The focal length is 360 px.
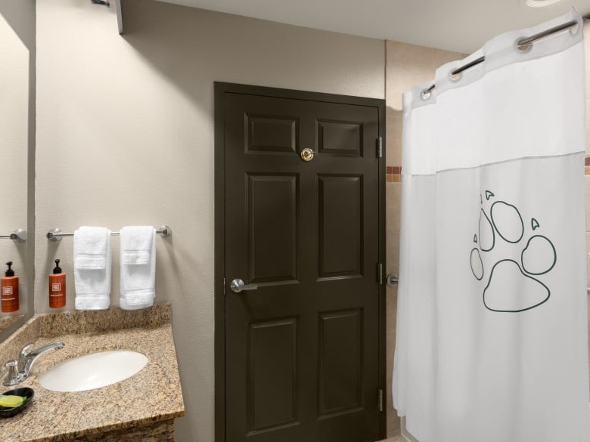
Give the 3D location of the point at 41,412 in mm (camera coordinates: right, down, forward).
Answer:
(-754, 572, 1116)

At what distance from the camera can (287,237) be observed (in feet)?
6.84

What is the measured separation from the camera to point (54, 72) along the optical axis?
177 cm

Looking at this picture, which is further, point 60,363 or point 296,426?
point 296,426

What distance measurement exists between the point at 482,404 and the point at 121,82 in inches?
83.9

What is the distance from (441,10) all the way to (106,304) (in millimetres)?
2259

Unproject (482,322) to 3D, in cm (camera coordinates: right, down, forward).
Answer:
(68, 37, 129)

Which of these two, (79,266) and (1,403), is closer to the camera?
(1,403)

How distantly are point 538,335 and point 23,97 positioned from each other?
2.17 meters

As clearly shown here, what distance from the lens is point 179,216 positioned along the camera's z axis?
1937mm

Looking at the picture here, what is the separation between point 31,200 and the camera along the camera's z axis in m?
1.72

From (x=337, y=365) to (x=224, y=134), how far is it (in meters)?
1.50

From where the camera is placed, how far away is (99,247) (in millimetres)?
1732

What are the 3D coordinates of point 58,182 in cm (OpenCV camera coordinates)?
(-112, -18, 177)

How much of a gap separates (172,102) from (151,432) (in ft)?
4.96

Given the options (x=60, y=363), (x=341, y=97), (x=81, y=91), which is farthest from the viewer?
(x=341, y=97)

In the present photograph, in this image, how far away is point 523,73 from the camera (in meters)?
1.14

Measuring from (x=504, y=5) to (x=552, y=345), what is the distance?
1709mm

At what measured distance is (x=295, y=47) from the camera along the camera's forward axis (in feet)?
6.91

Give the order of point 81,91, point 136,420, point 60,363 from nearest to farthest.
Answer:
point 136,420 → point 60,363 → point 81,91

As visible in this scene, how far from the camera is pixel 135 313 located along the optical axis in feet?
6.08

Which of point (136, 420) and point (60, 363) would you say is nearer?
point (136, 420)

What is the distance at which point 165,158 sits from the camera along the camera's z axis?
6.27ft
